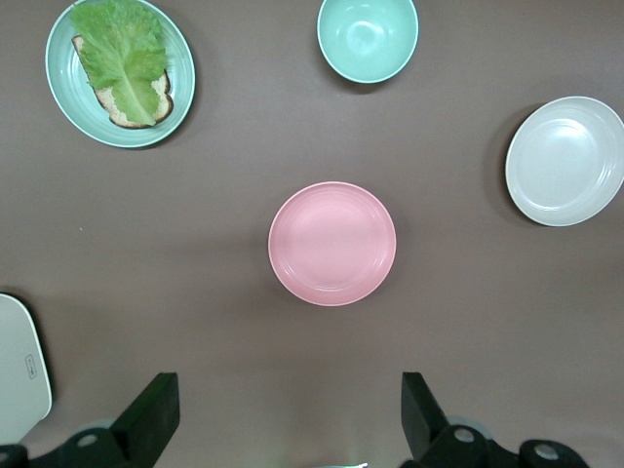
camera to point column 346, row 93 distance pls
559 mm

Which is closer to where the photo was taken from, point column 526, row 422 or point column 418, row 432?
point column 418, row 432

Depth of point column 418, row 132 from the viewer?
577 mm

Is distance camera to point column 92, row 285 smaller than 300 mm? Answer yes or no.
no

